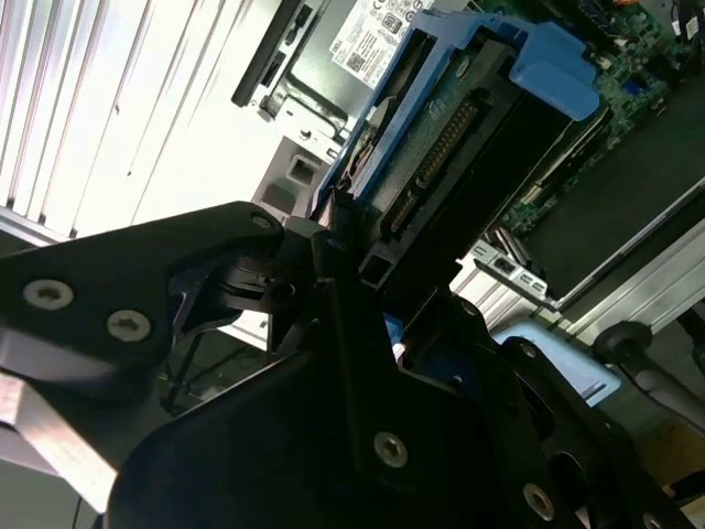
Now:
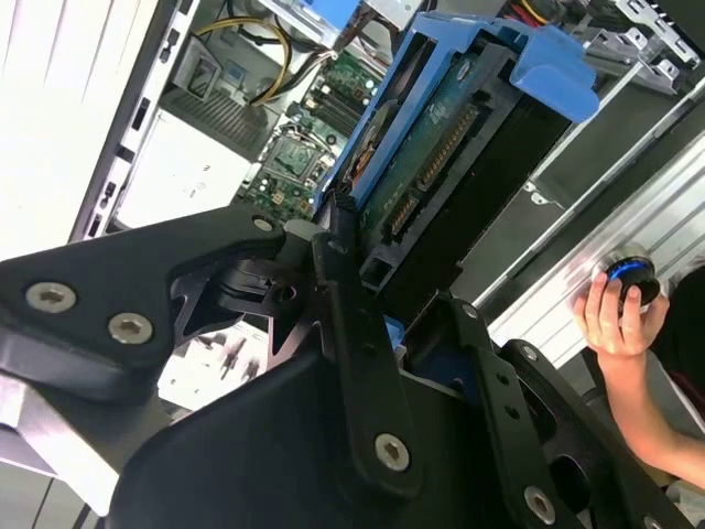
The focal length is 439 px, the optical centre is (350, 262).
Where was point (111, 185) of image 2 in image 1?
[306, 10]
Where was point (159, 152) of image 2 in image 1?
out of view
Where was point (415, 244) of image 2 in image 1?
moved
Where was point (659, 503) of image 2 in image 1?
on the gripper
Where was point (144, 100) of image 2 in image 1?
out of view
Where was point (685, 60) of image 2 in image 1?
out of view
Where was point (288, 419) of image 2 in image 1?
on the gripper
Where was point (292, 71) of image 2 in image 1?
out of view
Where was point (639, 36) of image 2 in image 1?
out of view
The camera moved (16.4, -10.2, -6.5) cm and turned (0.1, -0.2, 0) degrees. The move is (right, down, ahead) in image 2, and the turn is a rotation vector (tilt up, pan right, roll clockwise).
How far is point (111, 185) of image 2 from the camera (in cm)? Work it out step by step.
Same point in image 1: (306, 10)
Lens distortion: small
Without the rotation = (306, 10) rotated by (-0.1, 0.2, 0) degrees = (308, 11)
Shift in x = 308 - 111 = 197 px
Pixels from centre = 308 - 350 = -42 px
Depth = (focal length * move right - pixels from centre * move ahead) / shift = (439 * 16.4 - (-42) * (-6.5)) / 197 = (7199.6 - 273) / 197 = 6926.6 / 197 = 35.2 cm
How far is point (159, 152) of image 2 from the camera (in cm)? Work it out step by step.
Same point in image 1: out of view, so can't triangulate
Estimated depth ~ 34.3 cm
